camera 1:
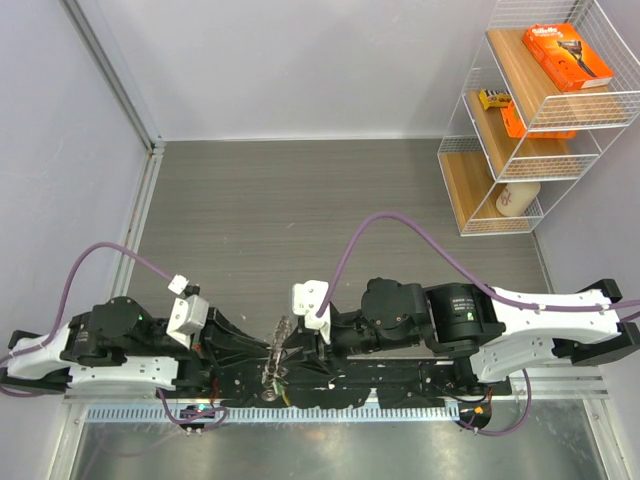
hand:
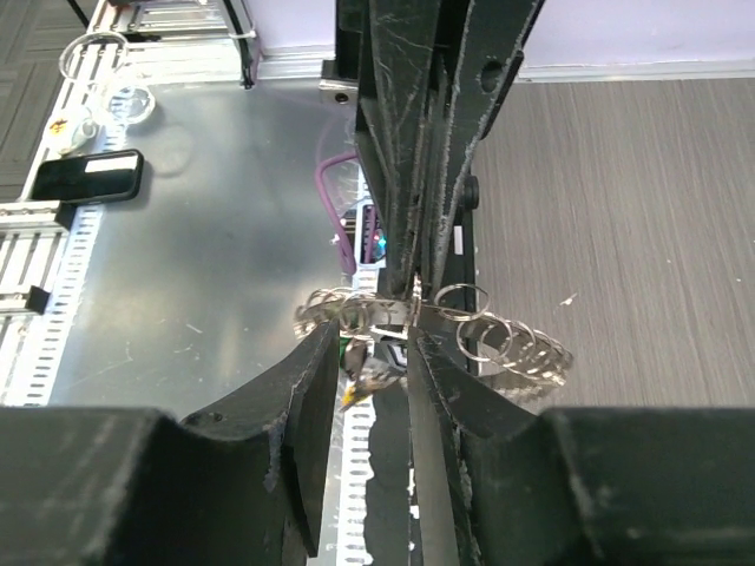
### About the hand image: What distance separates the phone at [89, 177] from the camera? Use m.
0.60 metres

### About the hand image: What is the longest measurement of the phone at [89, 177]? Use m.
0.15 metres

